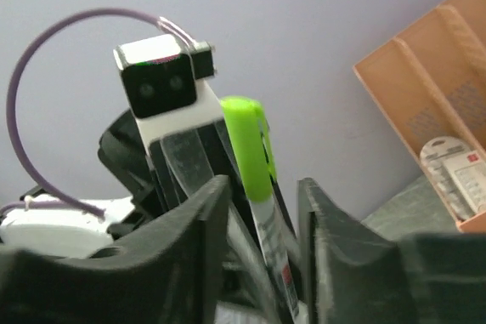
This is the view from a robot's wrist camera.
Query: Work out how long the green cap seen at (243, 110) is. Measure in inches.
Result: 1.6 in.
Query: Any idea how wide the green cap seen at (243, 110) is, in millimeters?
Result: 14 mm.
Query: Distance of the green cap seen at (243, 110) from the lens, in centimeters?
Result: 13.3 cm.
